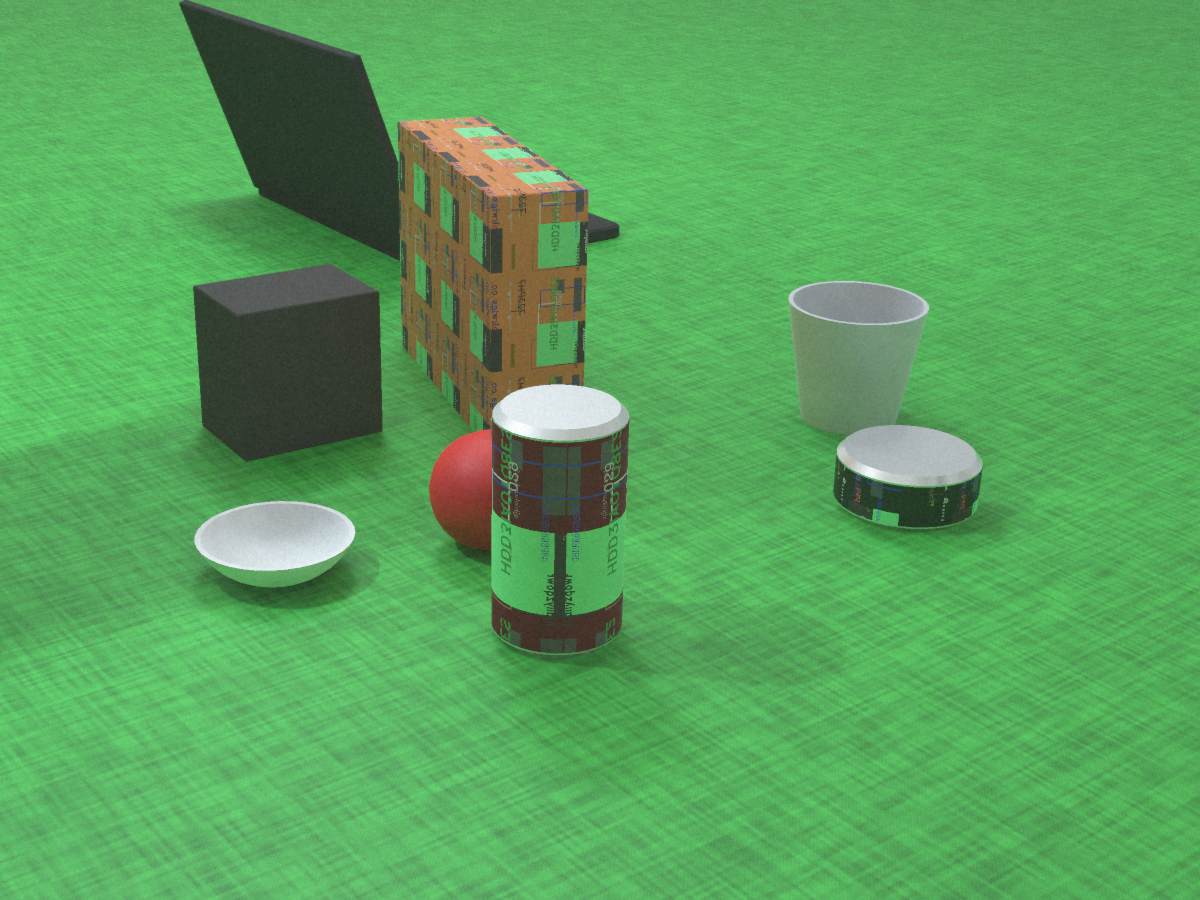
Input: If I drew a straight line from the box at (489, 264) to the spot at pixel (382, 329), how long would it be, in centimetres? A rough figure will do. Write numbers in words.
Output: Twenty-seven centimetres
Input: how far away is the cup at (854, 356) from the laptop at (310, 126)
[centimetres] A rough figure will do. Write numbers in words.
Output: Fifty-seven centimetres
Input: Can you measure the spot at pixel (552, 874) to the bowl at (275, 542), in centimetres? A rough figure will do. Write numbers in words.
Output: Thirty-two centimetres
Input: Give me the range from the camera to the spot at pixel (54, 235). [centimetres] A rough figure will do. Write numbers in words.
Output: One hundred fifty centimetres
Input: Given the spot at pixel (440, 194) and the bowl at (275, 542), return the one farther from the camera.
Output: The spot at pixel (440, 194)
